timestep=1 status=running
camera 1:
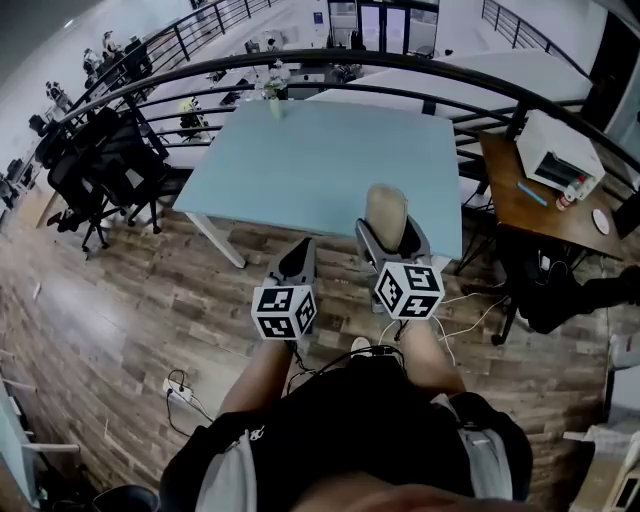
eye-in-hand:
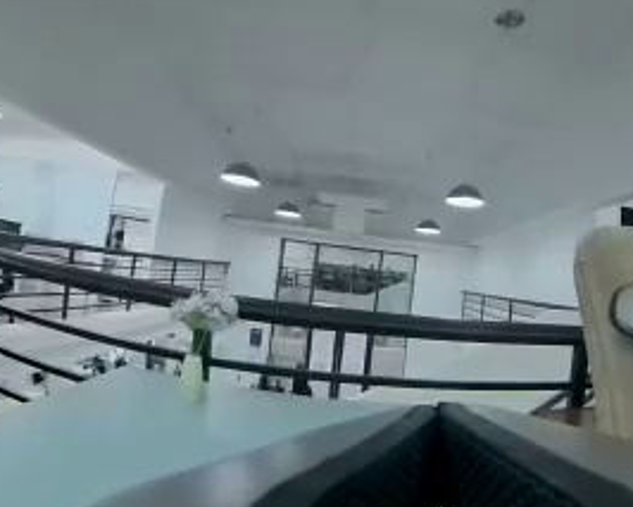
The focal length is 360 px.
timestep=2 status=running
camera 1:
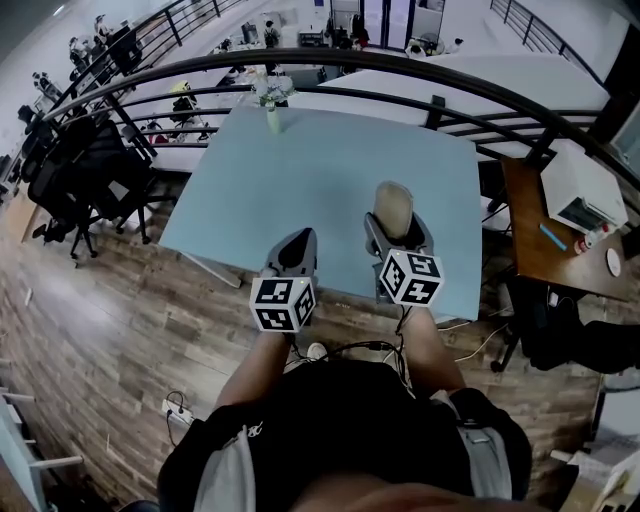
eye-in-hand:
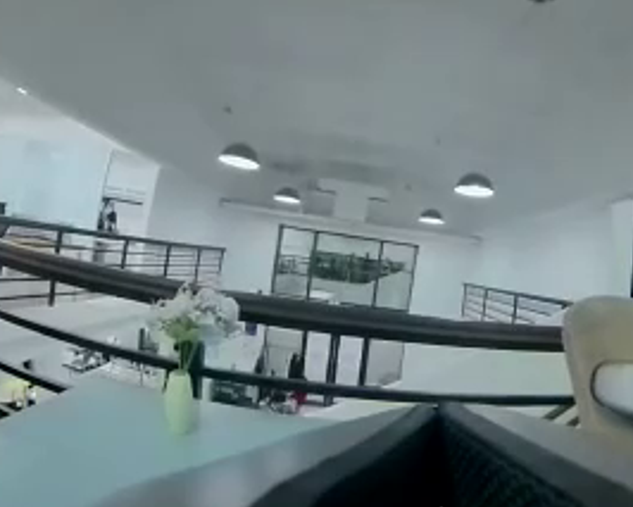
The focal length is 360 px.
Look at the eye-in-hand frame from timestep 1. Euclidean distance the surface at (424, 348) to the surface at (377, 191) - 11 feet
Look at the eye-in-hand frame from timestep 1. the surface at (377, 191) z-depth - 22 feet
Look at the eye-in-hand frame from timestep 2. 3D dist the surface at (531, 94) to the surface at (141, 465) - 14 feet
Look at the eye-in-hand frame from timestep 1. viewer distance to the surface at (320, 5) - 9 feet
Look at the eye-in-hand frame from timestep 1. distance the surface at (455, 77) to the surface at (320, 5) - 5 feet
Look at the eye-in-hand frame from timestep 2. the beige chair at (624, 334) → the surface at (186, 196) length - 23 feet
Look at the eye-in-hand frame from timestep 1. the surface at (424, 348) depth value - 24 feet
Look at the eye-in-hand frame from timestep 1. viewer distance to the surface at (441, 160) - 17 feet
